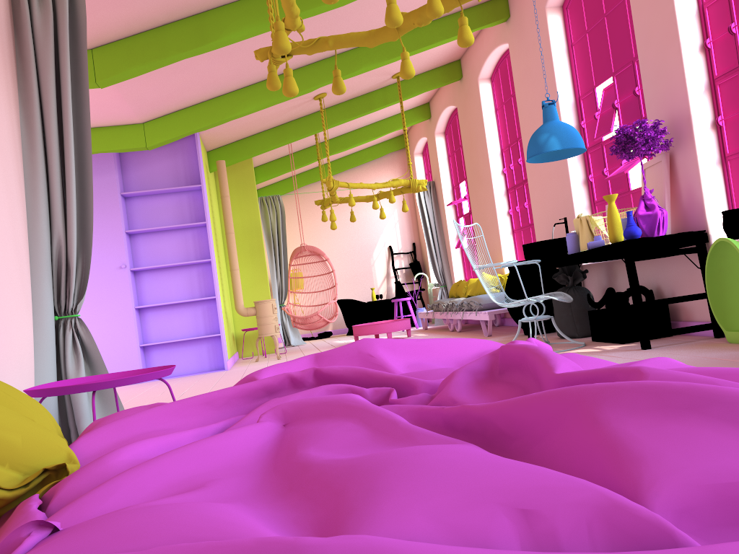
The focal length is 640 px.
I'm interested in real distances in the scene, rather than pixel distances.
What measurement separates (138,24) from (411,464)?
522 cm

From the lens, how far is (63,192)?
356cm

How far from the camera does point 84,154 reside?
3518 mm

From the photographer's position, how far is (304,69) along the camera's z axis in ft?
24.4

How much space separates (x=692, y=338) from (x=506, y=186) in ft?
15.3

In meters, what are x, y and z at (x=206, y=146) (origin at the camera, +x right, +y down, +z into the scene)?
(-2.29, -1.93, 8.98)

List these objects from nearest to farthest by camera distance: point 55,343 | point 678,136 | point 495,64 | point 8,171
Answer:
point 8,171 < point 55,343 < point 678,136 < point 495,64

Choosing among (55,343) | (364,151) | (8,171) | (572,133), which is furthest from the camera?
(364,151)

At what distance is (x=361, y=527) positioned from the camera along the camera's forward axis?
2.20 feet

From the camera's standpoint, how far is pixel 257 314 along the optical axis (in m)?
8.75

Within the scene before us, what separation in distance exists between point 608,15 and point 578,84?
836 mm

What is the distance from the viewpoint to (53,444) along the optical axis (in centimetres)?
125

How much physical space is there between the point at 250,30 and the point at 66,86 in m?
2.32

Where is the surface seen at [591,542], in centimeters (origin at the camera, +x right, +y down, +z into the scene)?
(24, 28, 70)

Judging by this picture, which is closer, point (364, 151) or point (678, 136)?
point (678, 136)

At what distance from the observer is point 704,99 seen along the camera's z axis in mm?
4884

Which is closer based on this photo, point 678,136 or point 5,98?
point 5,98

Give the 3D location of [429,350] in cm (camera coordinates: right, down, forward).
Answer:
(19, 22, 209)

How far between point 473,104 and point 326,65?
9.57 feet

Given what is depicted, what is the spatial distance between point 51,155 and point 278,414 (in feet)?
9.02

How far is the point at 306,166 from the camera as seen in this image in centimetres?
1311

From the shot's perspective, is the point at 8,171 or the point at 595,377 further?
the point at 8,171

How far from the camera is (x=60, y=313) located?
343 centimetres
